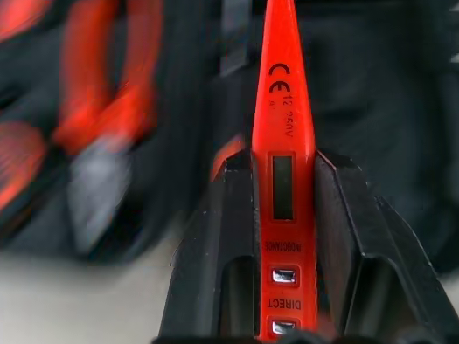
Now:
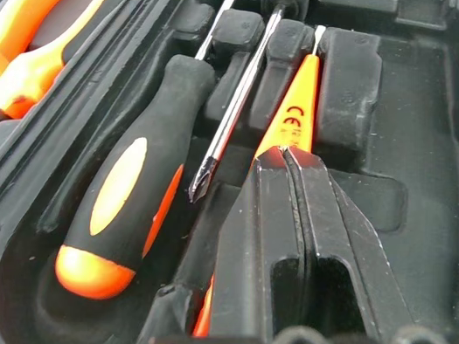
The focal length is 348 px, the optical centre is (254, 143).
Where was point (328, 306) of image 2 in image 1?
on the gripper
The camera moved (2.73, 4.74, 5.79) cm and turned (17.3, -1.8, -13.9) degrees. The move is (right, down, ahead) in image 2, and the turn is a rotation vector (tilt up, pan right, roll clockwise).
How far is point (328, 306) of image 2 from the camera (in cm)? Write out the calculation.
In image 1: it moves with the camera, so can't triangulate
Depth ≈ 6.5 cm
